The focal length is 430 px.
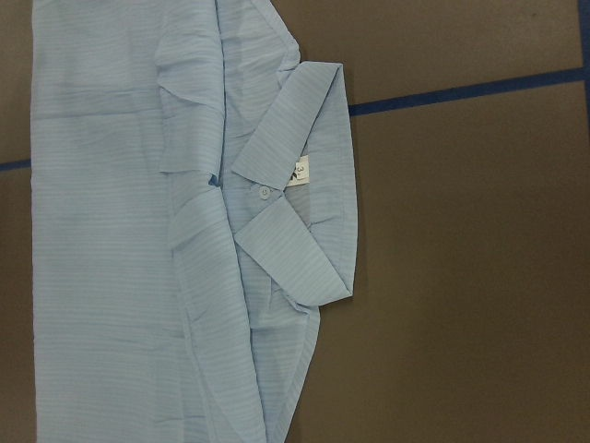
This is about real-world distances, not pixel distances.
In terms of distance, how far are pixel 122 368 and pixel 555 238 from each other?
0.41 meters

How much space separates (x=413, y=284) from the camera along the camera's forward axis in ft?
1.11

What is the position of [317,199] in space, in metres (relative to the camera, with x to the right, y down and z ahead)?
(0.019, -0.018, 0.372)

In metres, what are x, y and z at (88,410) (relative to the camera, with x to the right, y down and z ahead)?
(-0.218, 0.199, 0.446)

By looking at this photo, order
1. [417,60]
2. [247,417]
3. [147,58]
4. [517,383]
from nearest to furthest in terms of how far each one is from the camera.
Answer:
1. [517,383]
2. [417,60]
3. [247,417]
4. [147,58]

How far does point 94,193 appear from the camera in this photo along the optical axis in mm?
468

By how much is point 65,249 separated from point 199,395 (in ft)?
0.74

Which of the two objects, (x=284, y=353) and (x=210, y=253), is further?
(x=210, y=253)

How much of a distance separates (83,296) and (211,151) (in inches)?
8.47

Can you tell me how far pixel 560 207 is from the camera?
12.02 inches

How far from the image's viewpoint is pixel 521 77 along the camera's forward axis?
0.32 metres

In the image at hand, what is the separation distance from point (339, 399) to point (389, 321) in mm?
77

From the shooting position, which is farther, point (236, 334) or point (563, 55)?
point (236, 334)

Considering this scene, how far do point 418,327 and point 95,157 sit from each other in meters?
0.38

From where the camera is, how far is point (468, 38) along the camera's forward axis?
0.34 meters

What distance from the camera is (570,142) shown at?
0.31 meters

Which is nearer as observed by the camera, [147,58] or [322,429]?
[322,429]

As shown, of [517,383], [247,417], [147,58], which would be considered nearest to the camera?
[517,383]

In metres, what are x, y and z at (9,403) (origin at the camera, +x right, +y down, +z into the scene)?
(-0.333, 0.213, 0.493)

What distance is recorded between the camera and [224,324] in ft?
1.29

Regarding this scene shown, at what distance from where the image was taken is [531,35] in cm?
32.2

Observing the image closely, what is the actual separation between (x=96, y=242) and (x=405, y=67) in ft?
1.17

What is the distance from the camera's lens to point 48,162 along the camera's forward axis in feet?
1.62
